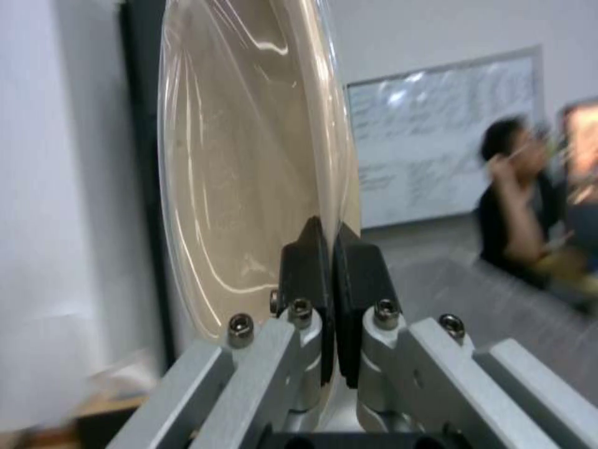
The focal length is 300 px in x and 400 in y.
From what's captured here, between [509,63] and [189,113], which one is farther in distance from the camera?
[509,63]

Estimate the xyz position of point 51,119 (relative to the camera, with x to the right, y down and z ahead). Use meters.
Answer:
(-0.608, -0.193, 0.735)

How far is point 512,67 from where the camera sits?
2290 mm

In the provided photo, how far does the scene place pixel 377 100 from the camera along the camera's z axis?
2391mm

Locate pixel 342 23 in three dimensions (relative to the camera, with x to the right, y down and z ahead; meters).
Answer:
(0.340, -1.192, 2.381)

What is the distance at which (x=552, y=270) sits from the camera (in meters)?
1.25

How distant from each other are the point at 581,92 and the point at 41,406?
341.3 centimetres

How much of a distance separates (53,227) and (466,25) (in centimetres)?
272.4

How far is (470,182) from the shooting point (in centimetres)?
238.6

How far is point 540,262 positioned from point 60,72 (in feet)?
5.74

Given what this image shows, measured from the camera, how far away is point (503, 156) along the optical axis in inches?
52.24

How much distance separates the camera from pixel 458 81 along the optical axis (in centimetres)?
233.2

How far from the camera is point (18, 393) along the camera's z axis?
2.632 ft

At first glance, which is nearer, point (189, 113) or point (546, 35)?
point (189, 113)

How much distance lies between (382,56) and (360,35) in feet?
0.68

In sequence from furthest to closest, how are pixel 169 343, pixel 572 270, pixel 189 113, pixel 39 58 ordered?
1. pixel 572 270
2. pixel 169 343
3. pixel 39 58
4. pixel 189 113

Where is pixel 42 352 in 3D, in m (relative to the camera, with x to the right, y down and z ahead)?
(-0.619, 0.231, 0.722)

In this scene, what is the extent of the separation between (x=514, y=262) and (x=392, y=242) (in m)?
1.31

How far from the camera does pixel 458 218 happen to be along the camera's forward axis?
100.45 inches

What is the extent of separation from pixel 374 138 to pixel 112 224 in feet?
6.62

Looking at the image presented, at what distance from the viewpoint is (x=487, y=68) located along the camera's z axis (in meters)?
2.31

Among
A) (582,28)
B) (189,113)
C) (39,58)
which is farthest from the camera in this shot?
(582,28)
